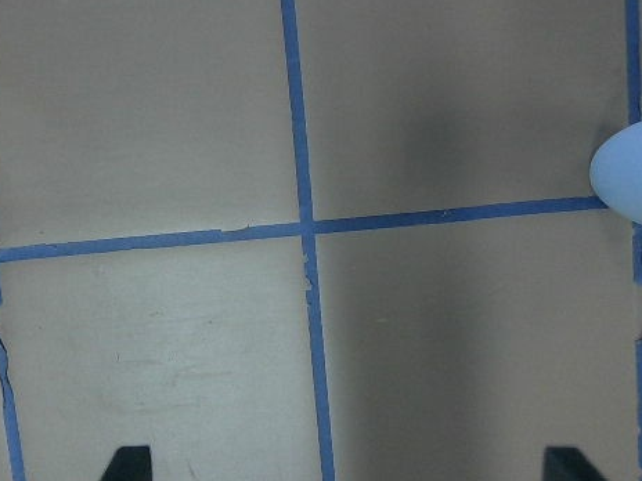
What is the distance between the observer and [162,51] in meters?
0.455

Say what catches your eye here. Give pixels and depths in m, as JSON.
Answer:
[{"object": "cup", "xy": [627, 167], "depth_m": 0.393}]

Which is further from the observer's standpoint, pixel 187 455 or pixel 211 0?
pixel 187 455

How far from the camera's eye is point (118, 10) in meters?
0.450

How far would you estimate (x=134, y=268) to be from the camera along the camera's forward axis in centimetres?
47.4

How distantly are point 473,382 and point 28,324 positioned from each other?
1.113 ft

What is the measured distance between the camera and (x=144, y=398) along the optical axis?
0.486 meters

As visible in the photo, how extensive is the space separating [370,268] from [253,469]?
0.589ft

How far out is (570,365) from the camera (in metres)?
0.488

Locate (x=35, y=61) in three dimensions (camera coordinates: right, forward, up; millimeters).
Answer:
(-207, 454, 130)

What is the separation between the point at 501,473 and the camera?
0.497 metres

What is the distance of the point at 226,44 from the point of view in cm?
45.5

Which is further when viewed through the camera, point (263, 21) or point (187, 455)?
point (187, 455)

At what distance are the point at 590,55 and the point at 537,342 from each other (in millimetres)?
211

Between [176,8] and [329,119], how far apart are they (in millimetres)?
135

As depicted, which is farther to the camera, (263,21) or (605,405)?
(605,405)

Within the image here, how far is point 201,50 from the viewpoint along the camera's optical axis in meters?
0.455

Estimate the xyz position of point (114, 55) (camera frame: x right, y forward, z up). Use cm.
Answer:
(-14.9, 45.4, 13.4)
